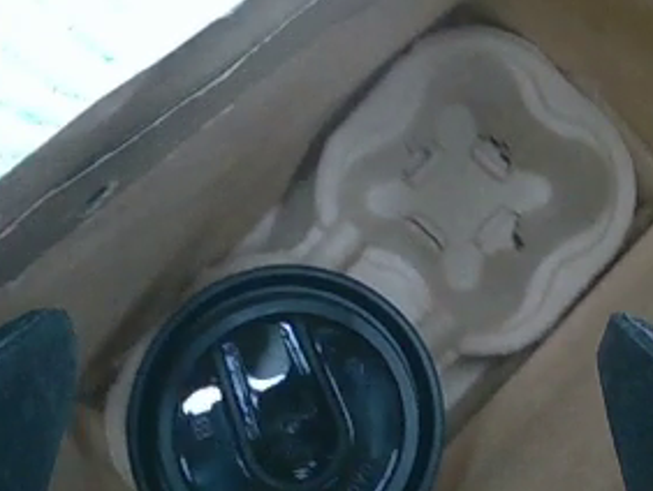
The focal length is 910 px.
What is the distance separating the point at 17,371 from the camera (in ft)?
0.419

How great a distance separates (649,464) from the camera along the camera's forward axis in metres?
0.127

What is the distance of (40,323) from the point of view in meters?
0.138

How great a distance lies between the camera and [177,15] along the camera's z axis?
1.191 ft

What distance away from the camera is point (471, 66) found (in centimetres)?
32.4

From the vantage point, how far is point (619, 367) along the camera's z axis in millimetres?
143
